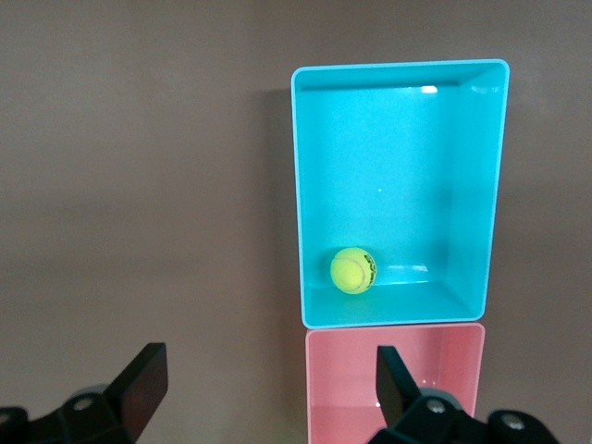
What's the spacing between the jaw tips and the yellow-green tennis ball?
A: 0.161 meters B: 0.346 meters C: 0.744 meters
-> B: 0.346 meters
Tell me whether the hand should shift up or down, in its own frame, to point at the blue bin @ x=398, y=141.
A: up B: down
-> A: up
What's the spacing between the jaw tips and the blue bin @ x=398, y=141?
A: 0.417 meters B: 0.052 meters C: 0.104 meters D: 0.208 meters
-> A: 0.417 meters
